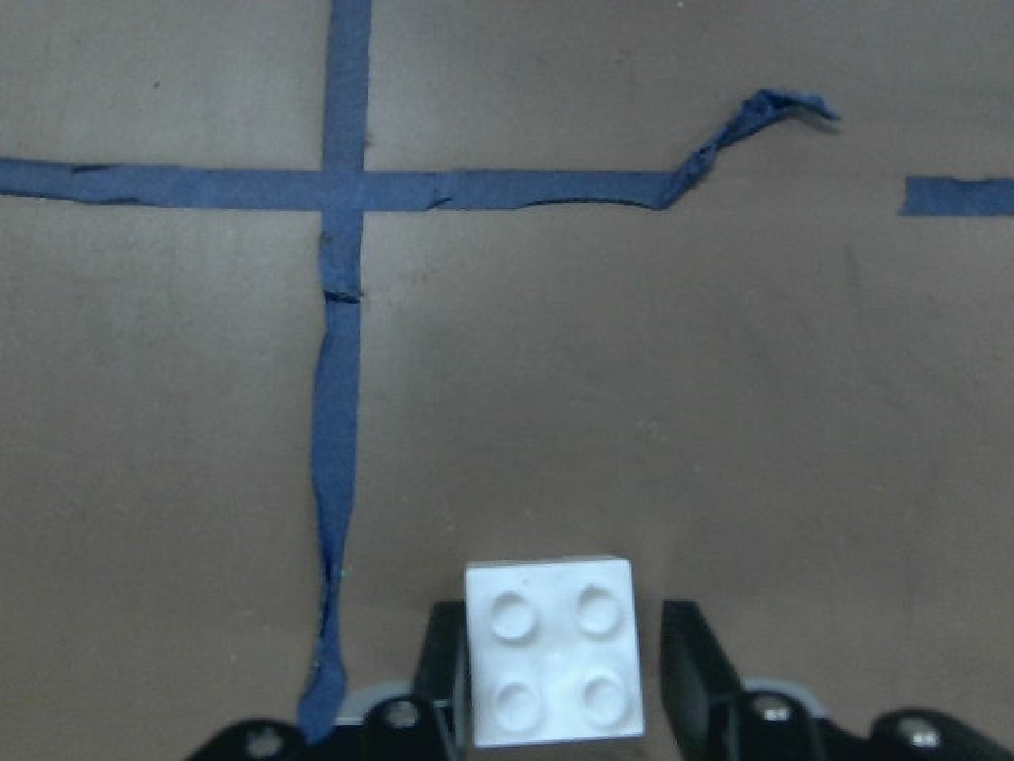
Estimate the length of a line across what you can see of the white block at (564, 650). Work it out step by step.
Real size ≈ 3.1 cm
Opposite edges: (469, 656), (635, 646)
Size in the image = √((635 - 469)² + (656 - 646)²) = 166 px
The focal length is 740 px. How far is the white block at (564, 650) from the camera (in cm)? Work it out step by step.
Depth = focal length · real size / size in the image = 740 · 3.1 / 166 = 13.8 cm
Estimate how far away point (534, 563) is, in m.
0.146
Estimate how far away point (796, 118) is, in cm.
18.2
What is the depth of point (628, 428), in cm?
16.7
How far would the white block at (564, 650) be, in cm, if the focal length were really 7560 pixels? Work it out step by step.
Depth = focal length · real size / size in the image = 7560 · 3.1 / 166 = 141.2 cm
